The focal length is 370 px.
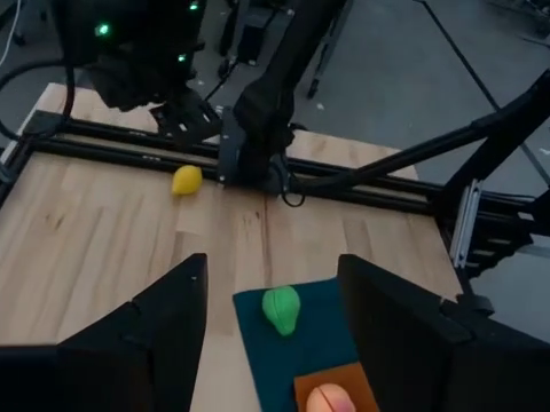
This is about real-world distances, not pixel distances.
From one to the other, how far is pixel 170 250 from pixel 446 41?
4.206m

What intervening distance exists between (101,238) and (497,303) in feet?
6.260

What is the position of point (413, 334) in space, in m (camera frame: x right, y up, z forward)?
(0.026, -0.024, 0.071)

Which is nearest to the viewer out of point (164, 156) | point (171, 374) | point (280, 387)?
point (171, 374)

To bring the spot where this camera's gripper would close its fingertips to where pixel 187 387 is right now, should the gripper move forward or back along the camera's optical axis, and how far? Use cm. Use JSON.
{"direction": "back", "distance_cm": 2.9}

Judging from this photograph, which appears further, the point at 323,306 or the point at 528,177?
the point at 528,177

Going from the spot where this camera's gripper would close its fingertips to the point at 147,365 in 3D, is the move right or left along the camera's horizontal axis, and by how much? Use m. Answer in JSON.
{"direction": "left", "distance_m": 0.020}

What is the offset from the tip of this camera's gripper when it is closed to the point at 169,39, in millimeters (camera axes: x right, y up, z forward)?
(-101, 179, 235)

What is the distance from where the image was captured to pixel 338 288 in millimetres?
565

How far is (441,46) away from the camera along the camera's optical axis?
3762 mm

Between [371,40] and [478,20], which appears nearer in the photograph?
[371,40]

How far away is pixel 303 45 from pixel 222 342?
404 millimetres

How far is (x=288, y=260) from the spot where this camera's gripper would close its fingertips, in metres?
0.471

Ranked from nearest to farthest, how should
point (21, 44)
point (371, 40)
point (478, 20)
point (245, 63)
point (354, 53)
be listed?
point (21, 44) → point (245, 63) → point (354, 53) → point (371, 40) → point (478, 20)

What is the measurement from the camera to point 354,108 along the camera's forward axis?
8.427 feet

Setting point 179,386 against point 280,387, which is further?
point 280,387

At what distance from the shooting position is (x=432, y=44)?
3745mm

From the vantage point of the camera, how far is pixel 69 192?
53.9 centimetres

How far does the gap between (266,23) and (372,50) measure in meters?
1.315

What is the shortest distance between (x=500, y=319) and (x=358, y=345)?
6.632ft

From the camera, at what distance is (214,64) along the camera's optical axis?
2.505 m

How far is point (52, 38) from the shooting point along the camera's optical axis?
7.230 feet

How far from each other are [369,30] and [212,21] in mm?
1527

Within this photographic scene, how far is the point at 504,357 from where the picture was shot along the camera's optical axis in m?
0.052

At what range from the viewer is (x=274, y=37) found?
9.567 ft

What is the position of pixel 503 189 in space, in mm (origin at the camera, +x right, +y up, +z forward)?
(1438, 104, 2473)

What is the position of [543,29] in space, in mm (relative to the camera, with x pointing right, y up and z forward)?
(3343, 2215, 4953)
